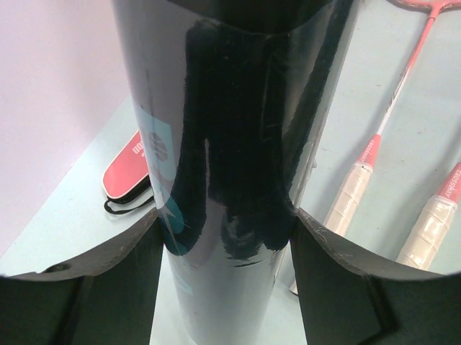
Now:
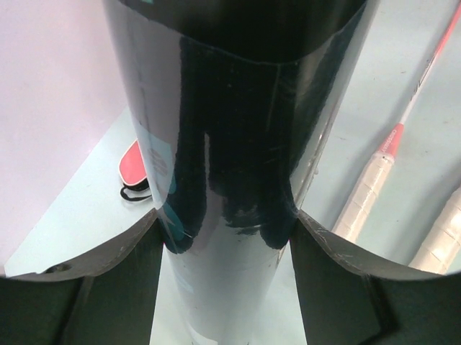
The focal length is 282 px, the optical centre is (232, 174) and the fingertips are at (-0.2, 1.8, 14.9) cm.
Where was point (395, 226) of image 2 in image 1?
[375, 233]
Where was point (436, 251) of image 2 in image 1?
[414, 256]
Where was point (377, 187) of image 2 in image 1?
[358, 196]
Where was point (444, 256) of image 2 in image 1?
[421, 262]
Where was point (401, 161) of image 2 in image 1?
[379, 170]
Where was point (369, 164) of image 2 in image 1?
[349, 173]
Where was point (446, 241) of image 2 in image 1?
[423, 246]
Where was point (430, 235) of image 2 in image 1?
[408, 241]
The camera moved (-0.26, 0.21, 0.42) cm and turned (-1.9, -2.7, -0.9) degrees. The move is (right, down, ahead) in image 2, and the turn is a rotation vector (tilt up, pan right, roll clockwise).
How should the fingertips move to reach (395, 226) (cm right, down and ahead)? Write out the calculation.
In image 1: (375, 233)
Lens distortion: small
With the camera's turn undone = (375, 233) rotated by (1.9, 2.7, 0.9) degrees = (390, 227)
Parallax in x = 390 - 395 = -5 px, too small to triangulate
Estimated depth ~ 29.4 cm
Right of the camera = (x - centre x) * depth / focal length = (395 - 232) * 29.4 / 282 = 17.0 cm
Down from the camera = (y - centre y) * depth / focal length = (226 - 174) * 29.4 / 282 = 5.4 cm
Offset = (right, down, depth) - fingertips = (17.0, 5.4, 29.4) - (-0.2, 1.8, 14.9) = (17.2, 3.6, 14.5) cm
Between the fingers? no
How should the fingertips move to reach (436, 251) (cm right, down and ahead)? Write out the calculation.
In image 1: (414, 256)
Lens distortion: small
With the camera's turn undone = (414, 256) rotated by (1.9, 2.7, 0.9) degrees = (430, 251)
Parallax in x = 430 - 436 = -6 px, too small to triangulate
Estimated depth ~ 25.3 cm
Right of the camera ~ 18.5 cm
Down from the camera ~ 7.0 cm
Offset = (right, down, depth) - fingertips = (18.5, 7.0, 25.3) - (-0.2, 1.8, 14.9) = (18.7, 5.2, 10.4) cm
Between the fingers? no
